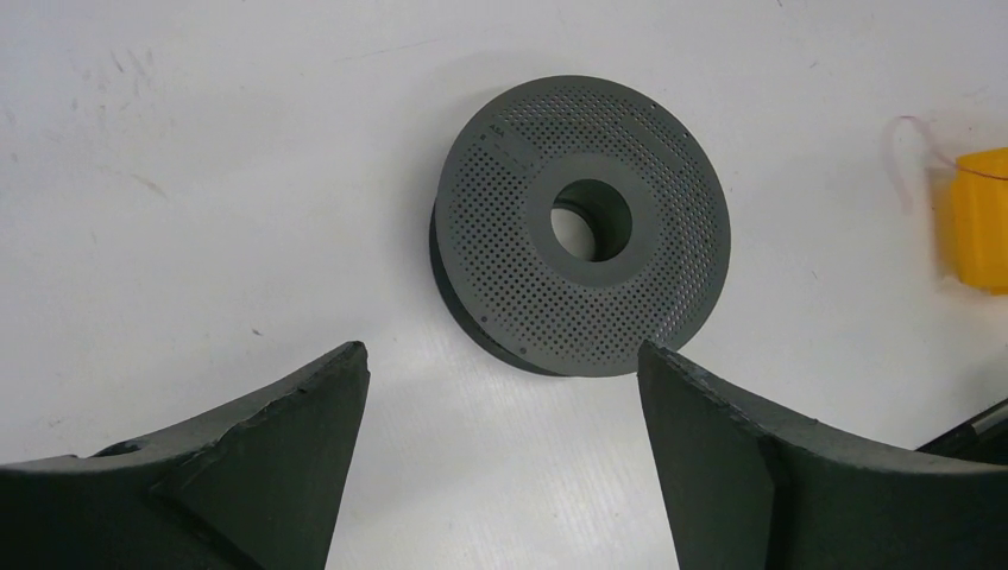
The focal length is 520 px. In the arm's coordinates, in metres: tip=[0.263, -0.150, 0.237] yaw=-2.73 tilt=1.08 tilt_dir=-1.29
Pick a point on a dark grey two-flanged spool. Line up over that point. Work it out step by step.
Dark grey two-flanged spool: pixel (561, 314)
Where the gripper would land: (438, 375)
Offset right in the image ≈ 0.068 m
Offset up in the image ≈ 0.036 m
Image right, in the arm's axes = (cos(yaw), sin(yaw)) = (cos(-2.73), sin(-2.73)) = (-0.916, -0.400)
Image up, in the arm's axes = (-sin(yaw), cos(yaw)) = (0.400, -0.916)
Move = offset right × image right + offset up × image up = 0.068 × (-0.916, -0.400) + 0.036 × (0.400, -0.916) = (-0.048, -0.060) m
Target = tip + move = (0.263, -0.150) + (-0.048, -0.060) = (0.215, -0.210) m
Distance to move = √((-0.048)² + (-0.060)²) = 0.077 m
Lined up to begin with (within 0.02 m)? 0.077 ≥ 0.02, so no
